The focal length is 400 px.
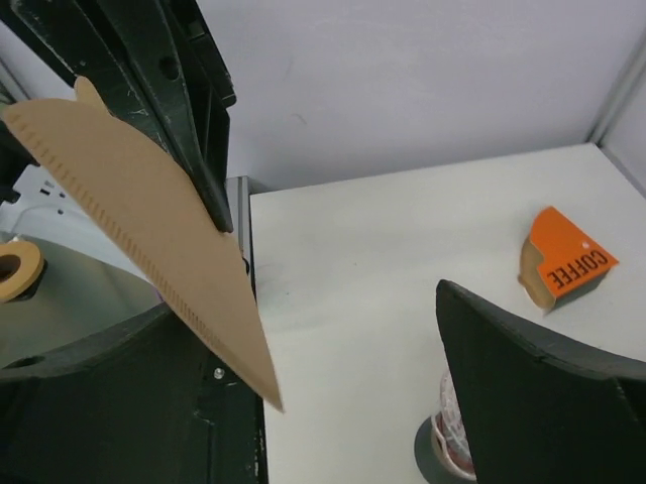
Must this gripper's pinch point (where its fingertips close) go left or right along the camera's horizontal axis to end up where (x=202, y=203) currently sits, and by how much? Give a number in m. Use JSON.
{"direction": "left", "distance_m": 0.059}

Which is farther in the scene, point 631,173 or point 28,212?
point 631,173

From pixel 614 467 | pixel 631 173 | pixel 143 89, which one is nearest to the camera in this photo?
pixel 614 467

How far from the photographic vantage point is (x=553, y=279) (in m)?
0.54

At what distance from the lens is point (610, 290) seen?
1.934 feet

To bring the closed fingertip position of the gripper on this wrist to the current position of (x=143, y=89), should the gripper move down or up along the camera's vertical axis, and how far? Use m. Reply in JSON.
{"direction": "up", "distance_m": 0.087}

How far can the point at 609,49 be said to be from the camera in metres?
0.67

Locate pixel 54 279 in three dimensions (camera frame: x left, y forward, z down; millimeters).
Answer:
(460, 656, 60)

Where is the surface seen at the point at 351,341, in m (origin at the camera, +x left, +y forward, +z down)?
(-0.035, 0.564, 0.138)

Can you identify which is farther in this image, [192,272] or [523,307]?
[523,307]

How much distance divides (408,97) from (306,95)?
18.2 centimetres

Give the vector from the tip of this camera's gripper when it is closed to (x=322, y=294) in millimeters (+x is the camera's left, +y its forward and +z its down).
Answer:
(6, 464, 61)

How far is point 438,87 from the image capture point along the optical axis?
0.69m

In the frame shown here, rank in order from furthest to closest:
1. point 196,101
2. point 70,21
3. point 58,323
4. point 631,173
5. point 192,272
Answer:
point 631,173 → point 58,323 → point 196,101 → point 70,21 → point 192,272

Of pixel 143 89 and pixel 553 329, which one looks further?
pixel 553 329

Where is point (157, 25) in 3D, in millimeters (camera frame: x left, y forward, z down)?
(71, 164, -92)

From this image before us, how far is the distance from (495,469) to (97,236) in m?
0.41

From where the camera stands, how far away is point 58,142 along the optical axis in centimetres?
9.3

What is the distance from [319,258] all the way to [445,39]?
407mm

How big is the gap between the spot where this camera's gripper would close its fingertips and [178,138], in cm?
10.1

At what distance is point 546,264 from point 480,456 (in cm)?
52.5

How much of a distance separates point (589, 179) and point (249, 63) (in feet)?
2.12

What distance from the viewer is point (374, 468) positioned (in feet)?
1.52

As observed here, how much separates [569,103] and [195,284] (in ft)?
2.80

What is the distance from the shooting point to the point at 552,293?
1.752 feet

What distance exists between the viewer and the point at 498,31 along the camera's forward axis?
62.6 cm

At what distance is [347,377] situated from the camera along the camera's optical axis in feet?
1.75
